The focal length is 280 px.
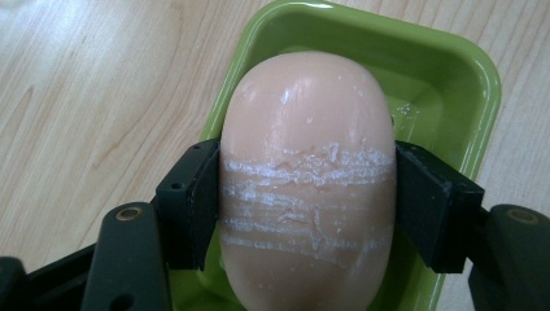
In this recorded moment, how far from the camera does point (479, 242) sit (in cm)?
6.5

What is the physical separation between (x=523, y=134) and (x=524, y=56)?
0.035 m

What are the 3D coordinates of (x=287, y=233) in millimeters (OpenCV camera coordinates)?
(3, 20, 72)

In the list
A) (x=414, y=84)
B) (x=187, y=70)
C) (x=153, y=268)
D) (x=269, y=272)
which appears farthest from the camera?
(x=187, y=70)

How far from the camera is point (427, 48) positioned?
3.87 inches

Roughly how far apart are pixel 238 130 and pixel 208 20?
97 millimetres

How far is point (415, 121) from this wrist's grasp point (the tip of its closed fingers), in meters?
0.056

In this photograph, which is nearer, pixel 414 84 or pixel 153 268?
pixel 153 268

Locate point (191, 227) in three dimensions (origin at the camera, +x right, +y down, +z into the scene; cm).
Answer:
(-2.0, 1.7, 6.7)

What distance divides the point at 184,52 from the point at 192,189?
0.104 m

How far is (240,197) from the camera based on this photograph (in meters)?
0.075

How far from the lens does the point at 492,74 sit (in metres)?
0.091

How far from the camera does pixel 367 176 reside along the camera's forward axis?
72mm

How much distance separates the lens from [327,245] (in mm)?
71

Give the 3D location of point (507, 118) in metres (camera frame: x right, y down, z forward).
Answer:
(0.102, -0.016, 0.123)

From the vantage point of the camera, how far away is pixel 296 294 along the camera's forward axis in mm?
73

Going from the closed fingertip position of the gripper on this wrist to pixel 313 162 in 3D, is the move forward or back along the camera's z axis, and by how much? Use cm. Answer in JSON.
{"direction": "back", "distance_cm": 4.2}

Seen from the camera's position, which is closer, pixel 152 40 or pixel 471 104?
pixel 471 104

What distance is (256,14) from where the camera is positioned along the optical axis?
10.6cm

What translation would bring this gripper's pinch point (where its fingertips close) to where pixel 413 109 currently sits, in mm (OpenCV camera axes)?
(50, -27, 8)

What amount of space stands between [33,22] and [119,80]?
0.221 feet

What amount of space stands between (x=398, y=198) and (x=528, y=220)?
1.12 inches

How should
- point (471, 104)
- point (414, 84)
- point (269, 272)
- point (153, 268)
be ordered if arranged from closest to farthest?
point (153, 268)
point (269, 272)
point (471, 104)
point (414, 84)

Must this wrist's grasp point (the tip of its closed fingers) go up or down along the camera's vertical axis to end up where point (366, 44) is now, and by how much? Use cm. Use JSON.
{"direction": "up", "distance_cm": 5.1}

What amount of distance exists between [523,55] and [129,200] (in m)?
0.197

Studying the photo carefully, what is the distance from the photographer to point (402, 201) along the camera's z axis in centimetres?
8.0
